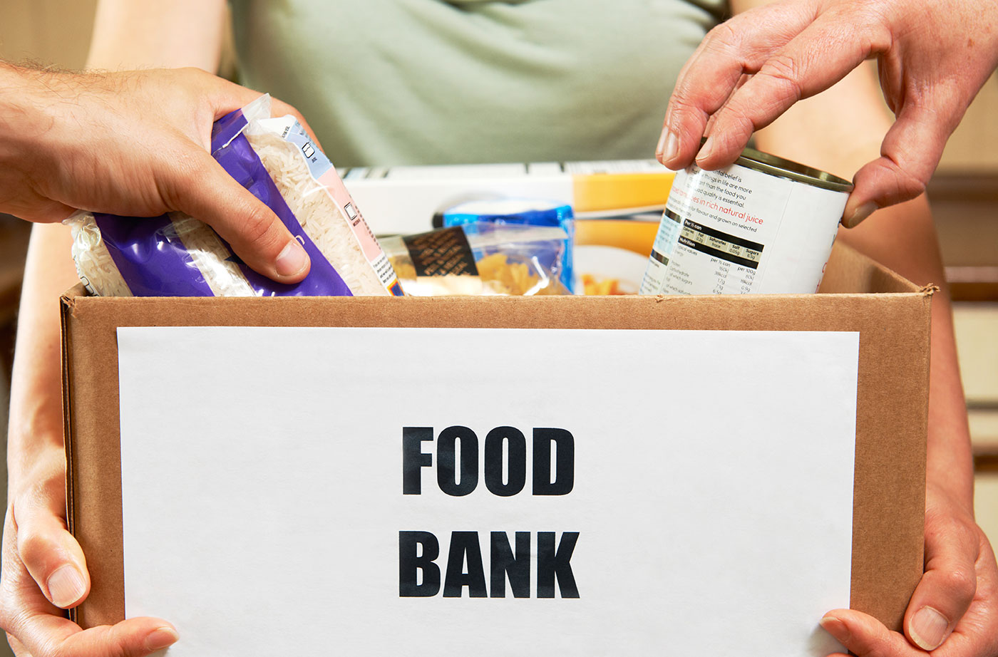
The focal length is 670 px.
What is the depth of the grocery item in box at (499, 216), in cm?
69.6
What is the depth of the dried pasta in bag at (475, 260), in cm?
64.4
